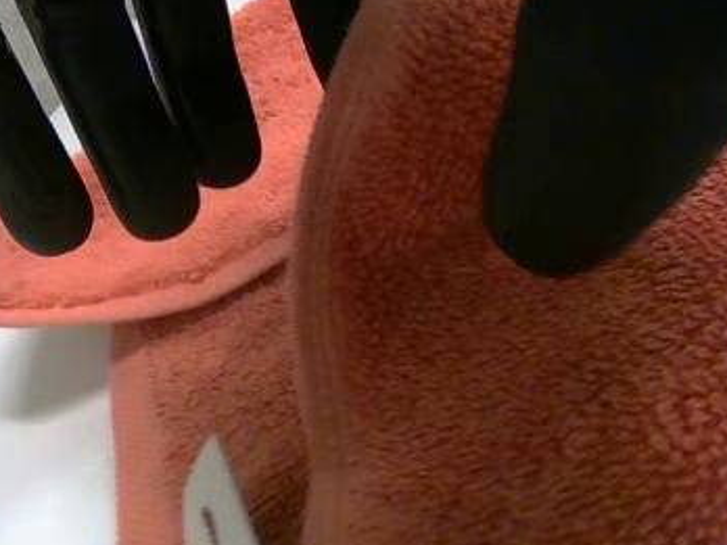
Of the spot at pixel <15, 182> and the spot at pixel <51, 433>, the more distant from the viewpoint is the spot at pixel <51, 433>.
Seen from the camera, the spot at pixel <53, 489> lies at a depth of 206 mm.
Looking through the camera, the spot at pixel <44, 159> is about 125 mm away.
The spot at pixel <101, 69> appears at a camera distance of 127 mm.
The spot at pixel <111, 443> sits 205 mm from the camera.
